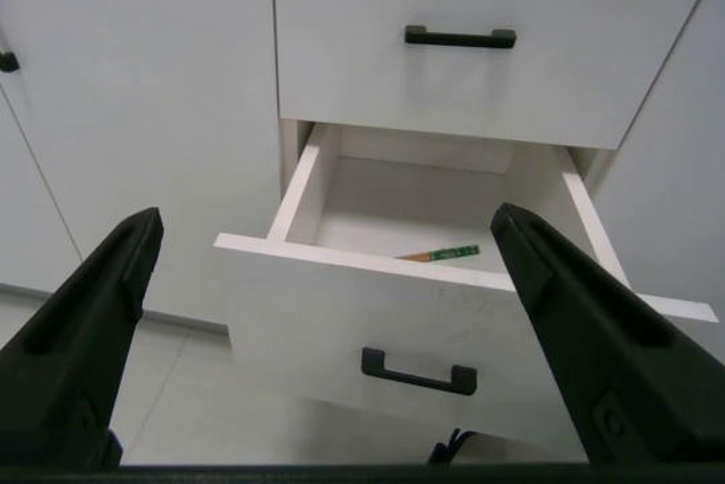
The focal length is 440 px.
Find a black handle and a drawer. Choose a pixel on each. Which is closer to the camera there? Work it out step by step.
Black handle: at (463, 375), depth ~ 39.0 cm
Drawer: at (552, 89), depth ~ 44.3 cm
Depths: 39.0 < 44.3
Closer: black handle
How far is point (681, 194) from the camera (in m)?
0.48
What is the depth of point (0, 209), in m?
0.74
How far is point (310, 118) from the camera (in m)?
0.52
